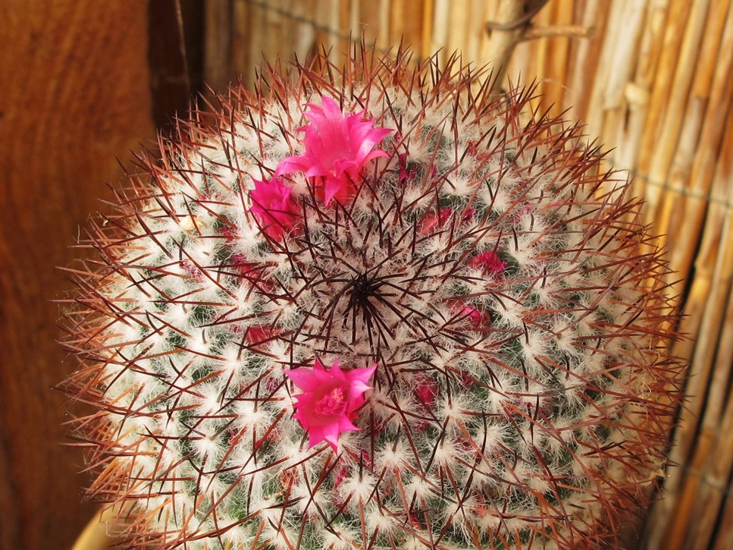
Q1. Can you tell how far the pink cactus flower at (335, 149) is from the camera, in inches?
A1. 9.8

